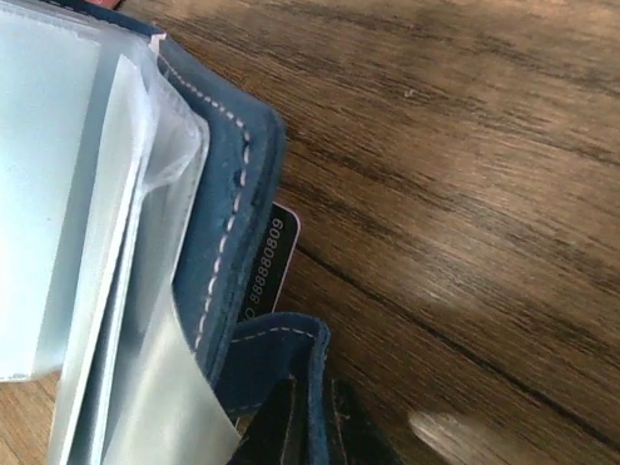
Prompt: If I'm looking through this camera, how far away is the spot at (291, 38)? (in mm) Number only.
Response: 96

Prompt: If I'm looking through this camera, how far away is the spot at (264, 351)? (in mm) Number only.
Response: 99

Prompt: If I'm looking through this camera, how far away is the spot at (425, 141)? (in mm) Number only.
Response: 83

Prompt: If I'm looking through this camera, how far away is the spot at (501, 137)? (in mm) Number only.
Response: 76

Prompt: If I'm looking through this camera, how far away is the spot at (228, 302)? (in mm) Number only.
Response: 84

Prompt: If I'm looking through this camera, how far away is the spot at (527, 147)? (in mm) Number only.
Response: 74

